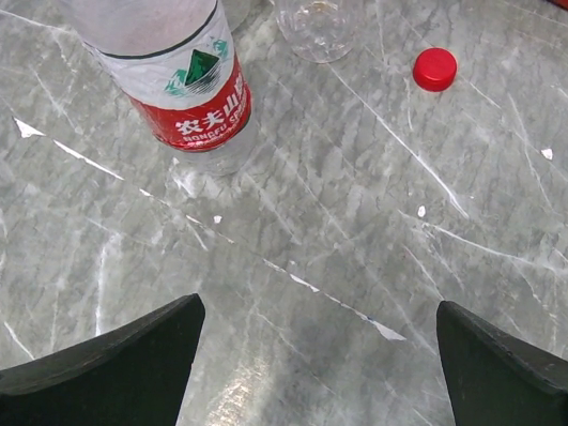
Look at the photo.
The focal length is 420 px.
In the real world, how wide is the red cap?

About 3 cm

